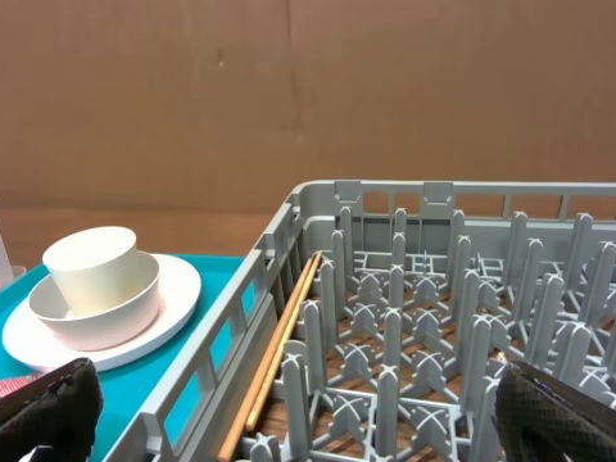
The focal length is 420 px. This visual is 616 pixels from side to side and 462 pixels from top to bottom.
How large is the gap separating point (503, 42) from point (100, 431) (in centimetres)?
57.0

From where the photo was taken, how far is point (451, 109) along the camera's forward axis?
542 millimetres

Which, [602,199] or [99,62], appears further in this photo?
[99,62]

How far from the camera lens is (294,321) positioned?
37.0 cm

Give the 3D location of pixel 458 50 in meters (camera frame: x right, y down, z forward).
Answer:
(0.184, -0.220, 0.510)

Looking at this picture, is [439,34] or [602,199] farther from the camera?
[439,34]

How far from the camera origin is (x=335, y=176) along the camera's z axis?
0.61 metres

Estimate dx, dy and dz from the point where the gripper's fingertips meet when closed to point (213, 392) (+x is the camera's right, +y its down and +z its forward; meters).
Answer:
(-0.054, 0.063, 0.156)

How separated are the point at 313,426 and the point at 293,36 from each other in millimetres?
463

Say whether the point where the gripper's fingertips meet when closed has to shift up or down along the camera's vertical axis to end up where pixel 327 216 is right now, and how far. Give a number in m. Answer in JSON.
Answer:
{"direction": "up", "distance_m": 0.051}

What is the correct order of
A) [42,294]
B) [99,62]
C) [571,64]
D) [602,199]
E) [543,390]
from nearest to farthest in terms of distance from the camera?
[543,390]
[42,294]
[602,199]
[571,64]
[99,62]

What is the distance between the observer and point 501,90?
52.1 cm

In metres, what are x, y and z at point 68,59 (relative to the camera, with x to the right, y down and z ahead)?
(-0.362, -0.260, 0.615)

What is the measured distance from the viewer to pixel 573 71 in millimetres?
497

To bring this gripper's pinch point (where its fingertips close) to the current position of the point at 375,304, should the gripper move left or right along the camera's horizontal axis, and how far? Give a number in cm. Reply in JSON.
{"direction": "right", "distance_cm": 6.6}

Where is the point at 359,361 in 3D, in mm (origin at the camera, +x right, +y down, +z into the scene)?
(39, 98, 315)

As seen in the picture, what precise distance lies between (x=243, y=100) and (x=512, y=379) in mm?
561

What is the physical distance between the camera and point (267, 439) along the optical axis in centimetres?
25.9

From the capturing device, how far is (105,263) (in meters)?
0.34

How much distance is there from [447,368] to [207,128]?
47.1cm

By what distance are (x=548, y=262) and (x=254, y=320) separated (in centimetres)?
29.8

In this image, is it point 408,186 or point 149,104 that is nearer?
point 408,186

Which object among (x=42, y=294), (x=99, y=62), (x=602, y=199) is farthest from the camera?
(x=99, y=62)

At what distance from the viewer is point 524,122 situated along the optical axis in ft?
1.75

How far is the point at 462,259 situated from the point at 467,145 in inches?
10.18

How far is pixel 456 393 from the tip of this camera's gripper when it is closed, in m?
0.26

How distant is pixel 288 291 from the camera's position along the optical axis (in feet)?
1.32
